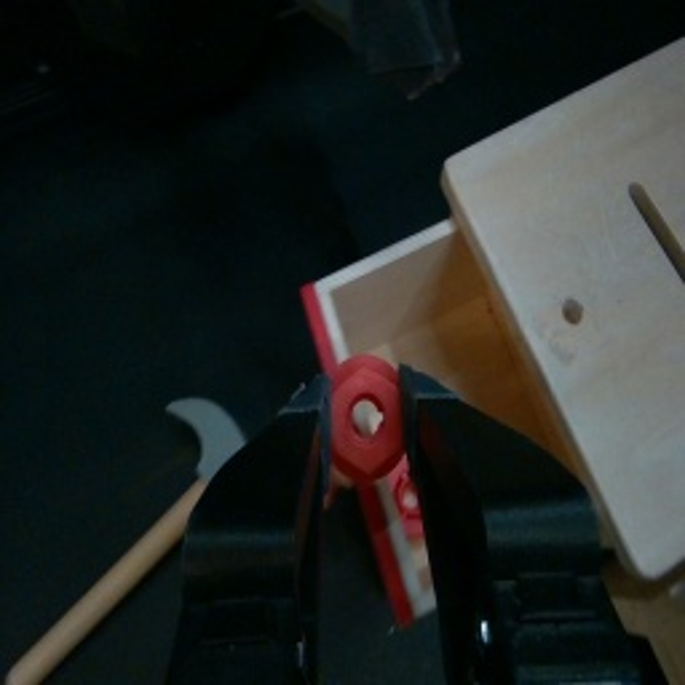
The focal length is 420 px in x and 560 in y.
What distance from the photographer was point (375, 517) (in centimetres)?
16.7

